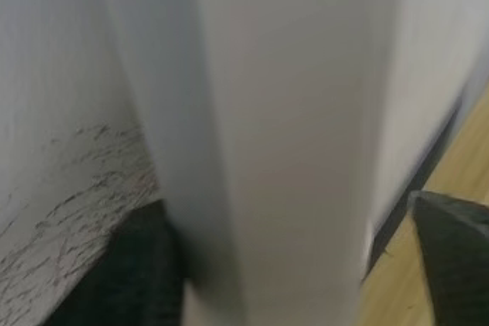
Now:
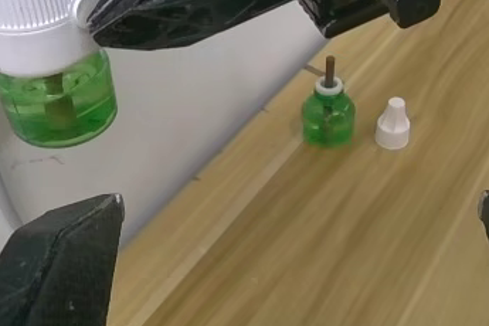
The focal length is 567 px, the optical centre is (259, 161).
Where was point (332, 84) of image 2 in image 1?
out of view
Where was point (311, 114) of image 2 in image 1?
hidden
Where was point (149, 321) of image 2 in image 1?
out of view
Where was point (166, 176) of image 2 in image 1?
out of view
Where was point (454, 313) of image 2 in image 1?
out of view
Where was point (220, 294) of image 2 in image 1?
out of view
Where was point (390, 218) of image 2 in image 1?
out of view
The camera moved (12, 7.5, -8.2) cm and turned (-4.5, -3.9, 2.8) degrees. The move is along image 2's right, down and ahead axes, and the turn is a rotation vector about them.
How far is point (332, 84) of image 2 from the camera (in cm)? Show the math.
Same point in image 1: out of view, so can't triangulate
Depth by eye ~ 44.0 cm
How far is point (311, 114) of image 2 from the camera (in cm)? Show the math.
Same point in image 1: hidden, so can't triangulate
Depth by eye ~ 45.2 cm
